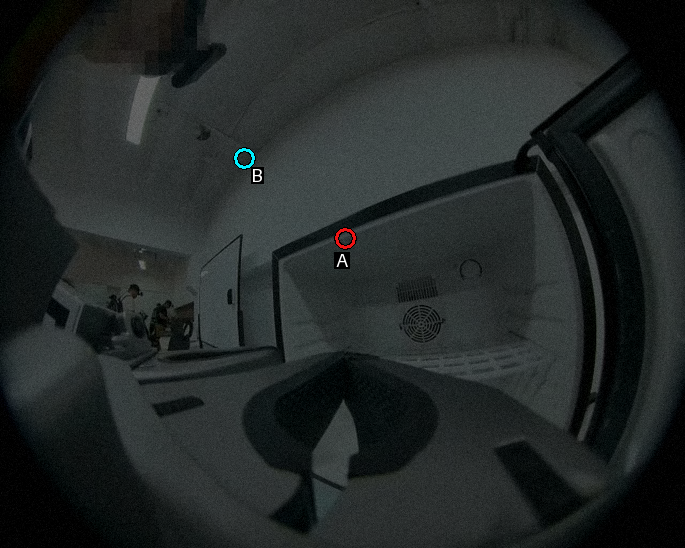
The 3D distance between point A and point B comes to 2.409 metres.
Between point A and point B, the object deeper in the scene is point B.
